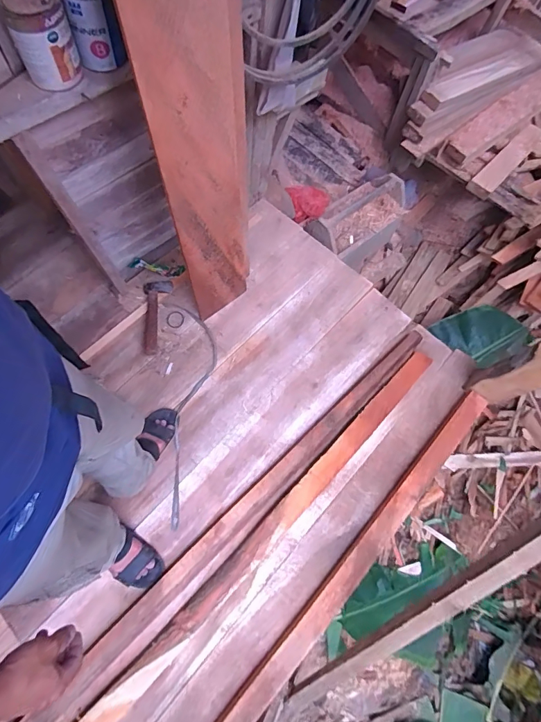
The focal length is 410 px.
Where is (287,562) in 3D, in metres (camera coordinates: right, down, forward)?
(0.042, 0.546, 1.245)

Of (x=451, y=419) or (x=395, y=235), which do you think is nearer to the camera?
(x=451, y=419)

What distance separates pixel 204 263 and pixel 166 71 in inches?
22.39

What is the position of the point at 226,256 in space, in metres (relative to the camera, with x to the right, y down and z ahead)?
(-0.137, -0.323, 1.225)

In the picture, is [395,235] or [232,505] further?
[395,235]

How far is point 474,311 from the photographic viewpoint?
245.0 cm

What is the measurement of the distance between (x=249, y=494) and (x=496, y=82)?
242.0 cm

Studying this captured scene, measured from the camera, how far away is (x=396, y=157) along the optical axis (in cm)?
227.3

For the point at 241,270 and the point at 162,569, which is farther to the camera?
the point at 241,270

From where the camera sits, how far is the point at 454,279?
103.68 inches

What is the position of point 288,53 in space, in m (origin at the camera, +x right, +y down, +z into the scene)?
(0.043, -0.749, 0.911)

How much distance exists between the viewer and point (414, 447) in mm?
1355

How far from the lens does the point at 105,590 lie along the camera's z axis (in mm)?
1168

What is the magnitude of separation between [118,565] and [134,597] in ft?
0.291

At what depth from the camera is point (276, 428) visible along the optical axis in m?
1.340

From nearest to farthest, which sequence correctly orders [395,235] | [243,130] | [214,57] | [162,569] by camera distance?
[214,57] < [243,130] < [162,569] < [395,235]

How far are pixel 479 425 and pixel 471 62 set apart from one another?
2030 mm

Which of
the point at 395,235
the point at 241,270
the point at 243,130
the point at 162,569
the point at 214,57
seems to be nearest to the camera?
the point at 214,57

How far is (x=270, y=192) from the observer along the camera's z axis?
1667mm

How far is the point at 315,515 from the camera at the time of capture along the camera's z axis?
1291mm

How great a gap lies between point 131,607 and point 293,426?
0.637m

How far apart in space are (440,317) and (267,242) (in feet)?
5.067

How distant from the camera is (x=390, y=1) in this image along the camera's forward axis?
1622 mm
